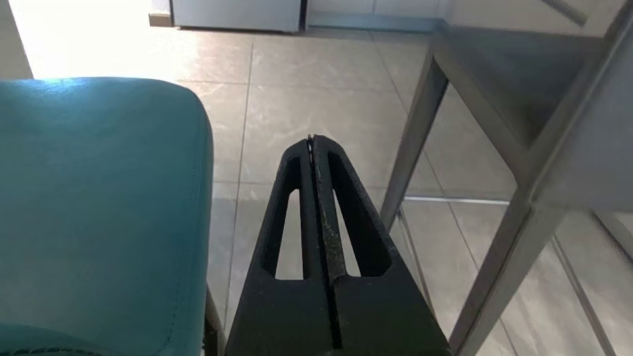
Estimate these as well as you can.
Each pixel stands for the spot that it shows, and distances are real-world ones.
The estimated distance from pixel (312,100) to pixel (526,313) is three feet.
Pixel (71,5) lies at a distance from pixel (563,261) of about eight feet.
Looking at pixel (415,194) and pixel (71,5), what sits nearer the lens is pixel (415,194).
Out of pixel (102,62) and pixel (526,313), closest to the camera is pixel (526,313).
